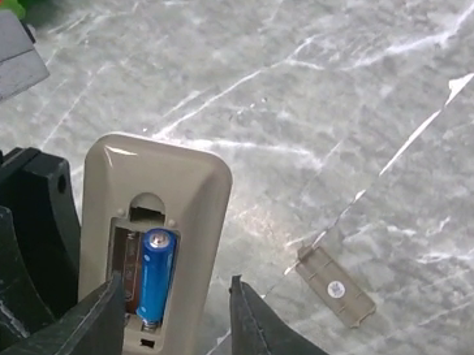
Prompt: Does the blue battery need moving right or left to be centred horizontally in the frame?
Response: Right.

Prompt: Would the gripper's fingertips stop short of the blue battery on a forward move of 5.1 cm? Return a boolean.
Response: False

